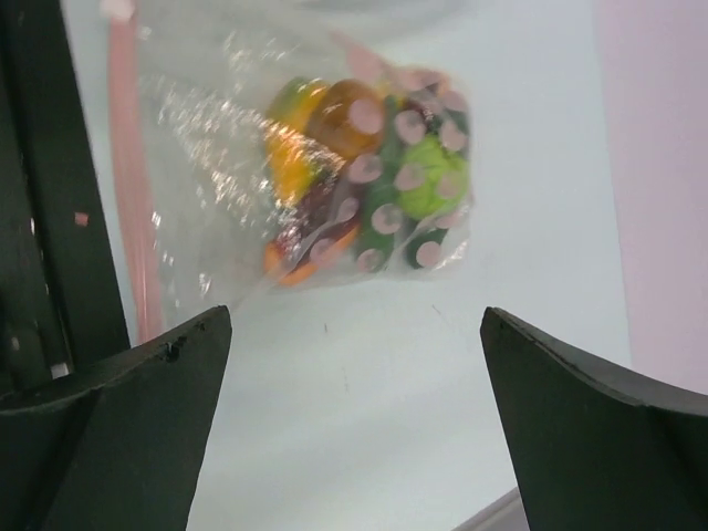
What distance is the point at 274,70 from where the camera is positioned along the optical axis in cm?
38.8

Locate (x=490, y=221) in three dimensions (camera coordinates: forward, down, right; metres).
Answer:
(0.528, -0.057, 0.161)

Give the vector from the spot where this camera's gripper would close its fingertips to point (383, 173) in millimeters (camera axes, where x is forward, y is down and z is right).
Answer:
(178, -89, 20)

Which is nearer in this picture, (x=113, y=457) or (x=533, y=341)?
(x=113, y=457)

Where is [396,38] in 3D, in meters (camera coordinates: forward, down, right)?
(0.461, -0.247, 0.040)

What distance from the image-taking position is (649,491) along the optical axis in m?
0.07

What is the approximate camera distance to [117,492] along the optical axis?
0.08 m

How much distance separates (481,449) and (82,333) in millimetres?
434

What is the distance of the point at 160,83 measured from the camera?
1.116 ft

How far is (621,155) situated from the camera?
0.65m

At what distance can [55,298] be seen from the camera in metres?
0.30

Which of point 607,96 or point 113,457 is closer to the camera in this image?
point 113,457

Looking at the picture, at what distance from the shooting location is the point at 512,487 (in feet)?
1.76

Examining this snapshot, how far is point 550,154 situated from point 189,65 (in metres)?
0.47

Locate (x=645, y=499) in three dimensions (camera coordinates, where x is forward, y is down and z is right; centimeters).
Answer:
(6.8, 3.7, 4.5)

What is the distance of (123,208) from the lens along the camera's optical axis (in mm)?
328

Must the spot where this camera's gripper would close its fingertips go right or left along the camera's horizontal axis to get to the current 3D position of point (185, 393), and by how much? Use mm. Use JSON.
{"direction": "left", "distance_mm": 44}

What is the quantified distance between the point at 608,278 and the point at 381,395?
0.43 m

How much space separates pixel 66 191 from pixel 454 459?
0.46 meters

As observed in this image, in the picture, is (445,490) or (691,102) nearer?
(445,490)

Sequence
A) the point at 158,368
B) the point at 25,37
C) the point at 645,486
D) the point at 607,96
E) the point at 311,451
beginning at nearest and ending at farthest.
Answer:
the point at 645,486 < the point at 158,368 < the point at 25,37 < the point at 311,451 < the point at 607,96

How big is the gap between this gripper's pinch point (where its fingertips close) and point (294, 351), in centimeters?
25.7

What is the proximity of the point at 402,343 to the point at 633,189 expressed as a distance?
460 mm

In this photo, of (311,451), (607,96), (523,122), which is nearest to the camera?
(311,451)

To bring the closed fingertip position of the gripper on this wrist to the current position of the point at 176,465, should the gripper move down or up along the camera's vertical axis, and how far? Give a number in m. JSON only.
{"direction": "down", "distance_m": 0.032}

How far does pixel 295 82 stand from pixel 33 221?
0.24m

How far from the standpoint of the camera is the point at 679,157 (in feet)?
1.93
